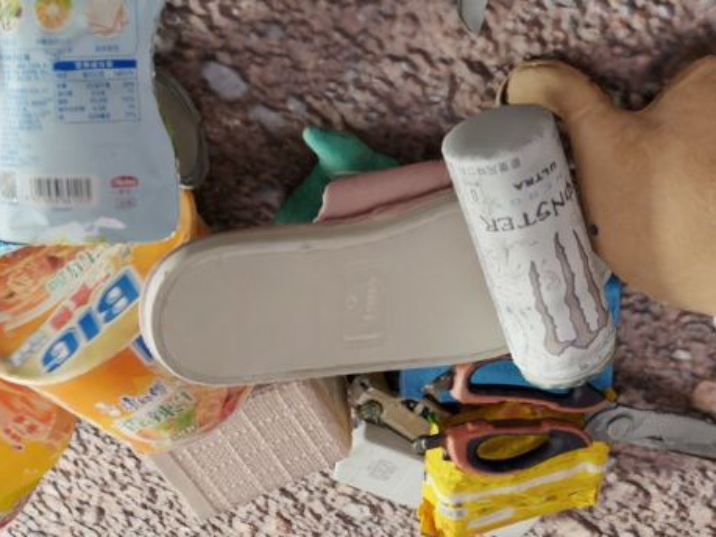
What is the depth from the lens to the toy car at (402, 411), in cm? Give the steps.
Edge pixels: (347, 388), (443, 444)
True span across the line of sight ≈ 7.2 cm
Span in the image = √((443 - 347)² + (444 - 388)²) = 111 px
Focal length ≈ 1430 px
Distance = focal length × true span / span in the image = 1430 × 7.2 / 111 = 92.8 cm
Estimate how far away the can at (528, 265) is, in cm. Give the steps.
Edge pixels: (489, 109), (582, 384)
True span across the line of sight ≈ 15.0 cm
Span in the image = √((582 - 489)² + (384 - 109)²) = 290 px
Distance = focal length × true span / span in the image = 1430 × 15.0 / 290 = 74.0 cm
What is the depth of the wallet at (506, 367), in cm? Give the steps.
Edge pixels: (396, 392), (621, 292)
True span across the line of sight ≈ 15.0 cm
Span in the image = √((621 - 396)² + (392 - 292)²) = 246 px
Distance = focal length × true span / span in the image = 1430 × 15.0 / 246 = 87.2 cm
